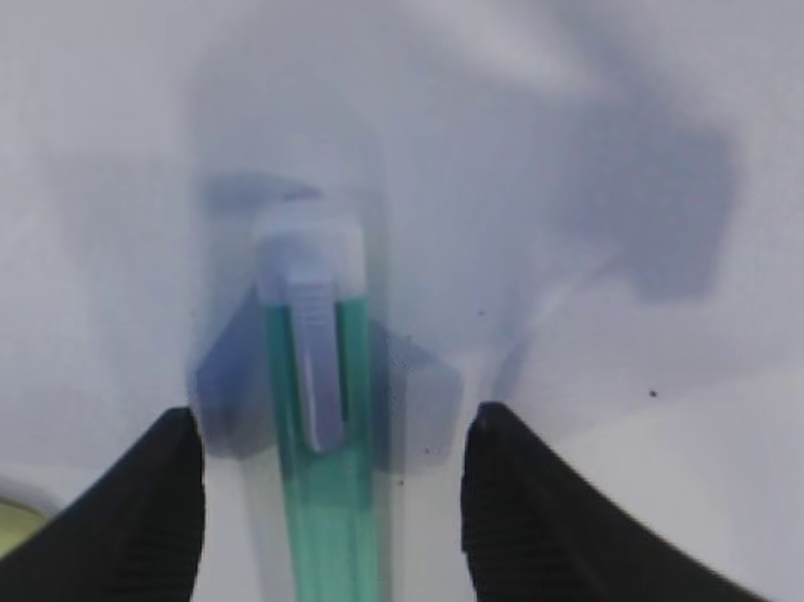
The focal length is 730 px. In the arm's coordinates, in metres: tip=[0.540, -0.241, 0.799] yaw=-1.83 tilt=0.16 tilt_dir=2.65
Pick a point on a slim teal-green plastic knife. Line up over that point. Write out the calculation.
Slim teal-green plastic knife: at (329, 466)
Spot straight below the gripper: (327, 427)
Error right in the picture: about 0.000 m
Error up in the picture: about -0.001 m
Picture right, in the arm's axes = (cos(yaw), sin(yaw)) = (cos(-1.83), sin(-1.83)) = (-0.256, -0.967)
Picture up, in the arm's axes = (-sin(yaw), cos(yaw)) = (0.967, -0.256)
Move = error right * picture right + error up * picture up = 0.000 * (-0.256, -0.967) + (-0.001) * (0.967, -0.256) = (-0.001, 0.000) m
Goal = tip + move = (0.540, -0.241) + (-0.001, 0.000) = (0.539, -0.241) m
Distance to move = sqrt((-0.001)^2 + 0.000^2) = 0.001 m
Lined up already (within 0.02 m)? 0.001 < 0.02, so yes
